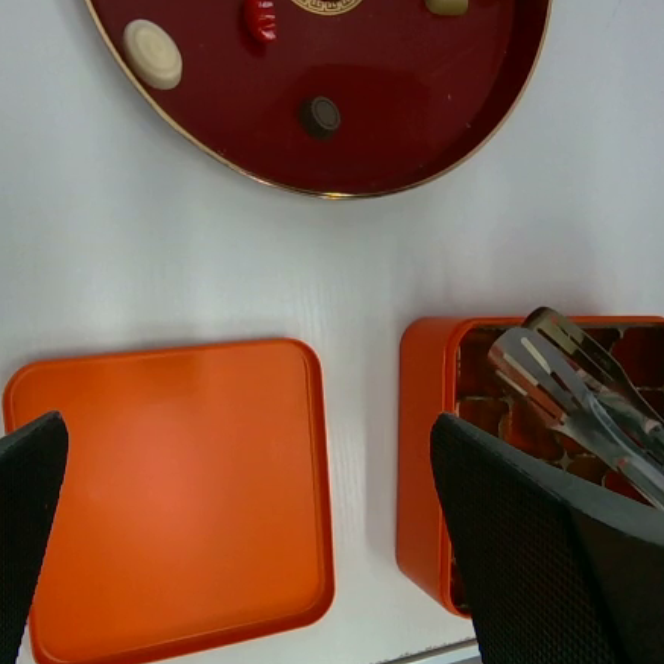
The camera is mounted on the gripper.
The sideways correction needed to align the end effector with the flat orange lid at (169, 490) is 0.051 m left.
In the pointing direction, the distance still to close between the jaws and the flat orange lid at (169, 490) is 0.086 m.
